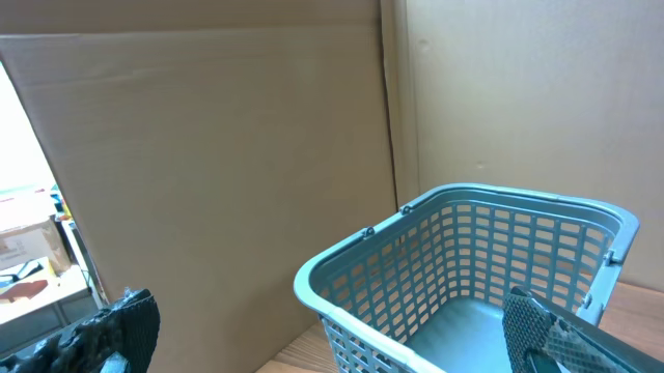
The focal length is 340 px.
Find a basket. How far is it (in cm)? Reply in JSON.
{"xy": [405, 288], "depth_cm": 62.9}
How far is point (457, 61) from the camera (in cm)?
81.3
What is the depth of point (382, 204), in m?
0.91
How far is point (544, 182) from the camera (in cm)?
77.1
